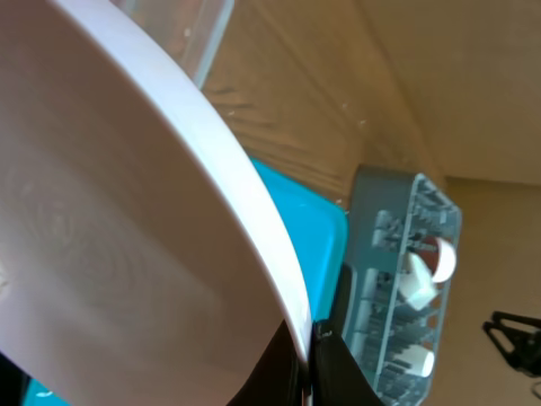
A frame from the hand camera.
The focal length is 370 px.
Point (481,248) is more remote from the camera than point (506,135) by 25.2 cm.
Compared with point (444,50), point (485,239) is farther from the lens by 45.1 cm.
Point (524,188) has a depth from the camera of 99.6 cm.
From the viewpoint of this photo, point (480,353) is 98.5 cm away.
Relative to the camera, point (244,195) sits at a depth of 6.3 cm.
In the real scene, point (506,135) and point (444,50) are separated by 33.6 cm, point to point.
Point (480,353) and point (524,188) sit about 49.5 cm from each other.
